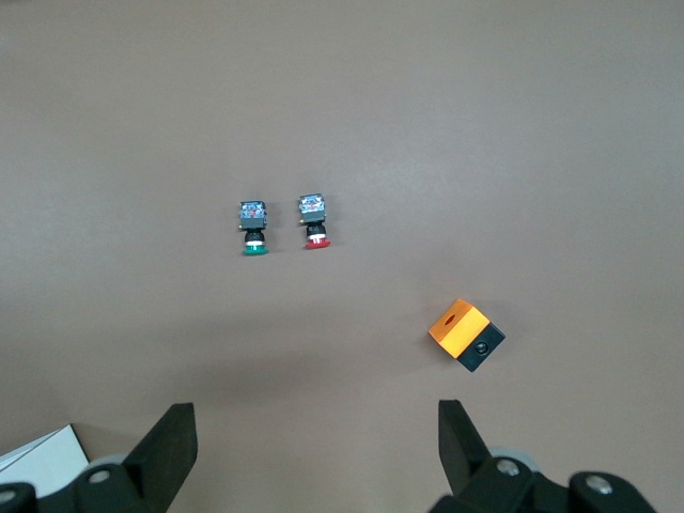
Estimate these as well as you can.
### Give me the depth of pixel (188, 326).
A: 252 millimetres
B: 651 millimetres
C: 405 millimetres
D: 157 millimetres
B

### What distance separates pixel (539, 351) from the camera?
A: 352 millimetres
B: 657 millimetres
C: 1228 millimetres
B

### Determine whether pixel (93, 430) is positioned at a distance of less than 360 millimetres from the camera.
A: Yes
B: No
B

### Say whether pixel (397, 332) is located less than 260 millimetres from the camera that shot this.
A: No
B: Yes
A

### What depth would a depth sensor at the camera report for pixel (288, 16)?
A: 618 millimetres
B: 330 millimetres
A

